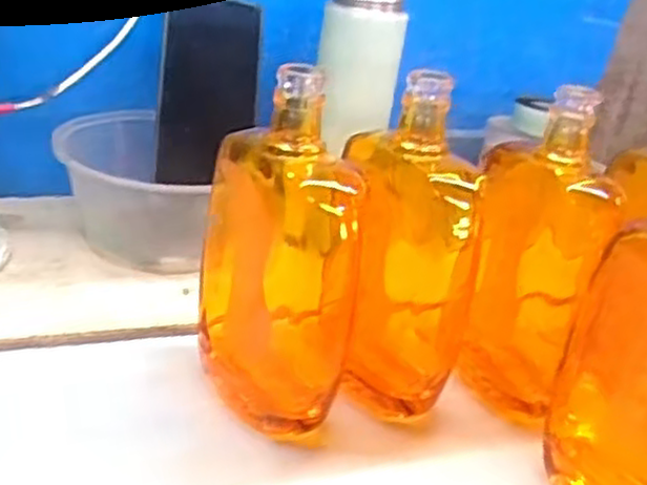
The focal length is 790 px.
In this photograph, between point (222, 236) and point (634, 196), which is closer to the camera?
point (222, 236)

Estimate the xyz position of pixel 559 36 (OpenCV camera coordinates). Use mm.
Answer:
(238, -209, 794)

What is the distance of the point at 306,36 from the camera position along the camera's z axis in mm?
681

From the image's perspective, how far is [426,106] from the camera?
1.427 ft

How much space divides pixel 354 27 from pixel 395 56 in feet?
0.125

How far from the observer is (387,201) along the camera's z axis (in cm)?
45.3

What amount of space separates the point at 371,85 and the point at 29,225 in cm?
28.5

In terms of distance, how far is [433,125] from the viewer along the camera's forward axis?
1.431 ft

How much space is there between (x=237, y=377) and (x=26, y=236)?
239 mm

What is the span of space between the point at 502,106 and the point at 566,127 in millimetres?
390

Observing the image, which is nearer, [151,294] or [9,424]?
[9,424]

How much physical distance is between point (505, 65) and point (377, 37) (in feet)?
0.872

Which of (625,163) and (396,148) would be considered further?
(625,163)

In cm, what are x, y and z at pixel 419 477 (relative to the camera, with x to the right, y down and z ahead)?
(5.5, 13.5, 45.3)

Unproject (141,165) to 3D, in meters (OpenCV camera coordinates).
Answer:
(-0.142, -0.060, 0.612)

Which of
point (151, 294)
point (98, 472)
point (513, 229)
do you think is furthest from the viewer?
point (151, 294)

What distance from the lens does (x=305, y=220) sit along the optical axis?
0.414 meters

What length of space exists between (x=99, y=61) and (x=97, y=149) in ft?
0.220

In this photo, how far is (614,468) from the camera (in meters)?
0.414

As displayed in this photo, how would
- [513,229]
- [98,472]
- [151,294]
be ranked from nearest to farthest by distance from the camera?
[98,472] → [513,229] → [151,294]

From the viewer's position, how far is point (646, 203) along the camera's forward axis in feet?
1.650

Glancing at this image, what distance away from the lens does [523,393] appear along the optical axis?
49.0cm

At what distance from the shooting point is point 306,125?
41.3 cm
